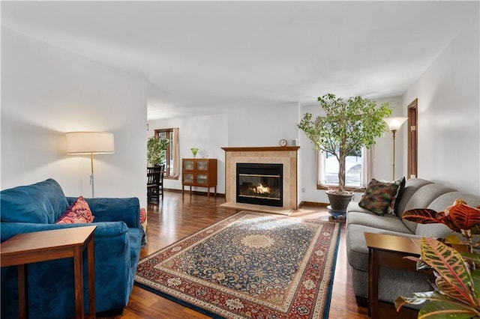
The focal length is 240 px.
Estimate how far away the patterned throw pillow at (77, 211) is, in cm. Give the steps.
Edge pixels: (57, 221), (93, 221)
Real span ~ 32.2 cm
Apparent span = 93 - 57 = 36 px
Depth = focal length * real span / apparent span = 240 * 32.2 / 36 = 214.7 cm
